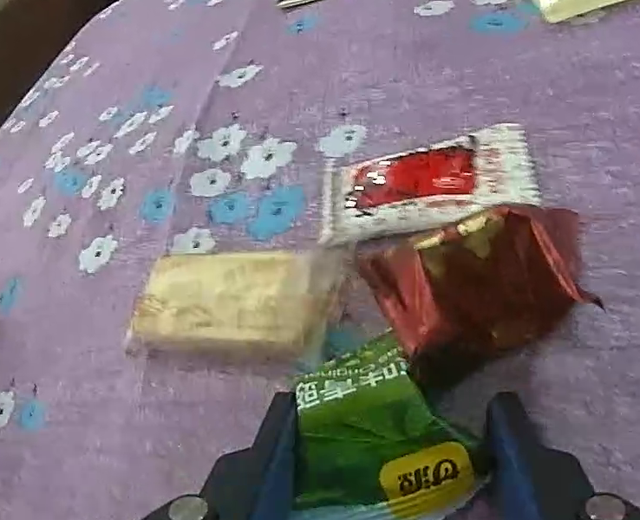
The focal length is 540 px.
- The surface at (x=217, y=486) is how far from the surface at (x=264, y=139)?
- 0.181 m
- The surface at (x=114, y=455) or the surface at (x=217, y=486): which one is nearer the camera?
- the surface at (x=217, y=486)
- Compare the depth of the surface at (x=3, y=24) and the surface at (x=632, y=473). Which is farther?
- the surface at (x=3, y=24)
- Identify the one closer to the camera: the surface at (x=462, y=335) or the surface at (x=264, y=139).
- the surface at (x=462, y=335)
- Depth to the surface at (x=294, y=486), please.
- 0.103 m
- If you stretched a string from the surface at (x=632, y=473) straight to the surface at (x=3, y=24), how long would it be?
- 1.672 m
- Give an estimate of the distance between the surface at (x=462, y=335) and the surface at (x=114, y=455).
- 0.131 m
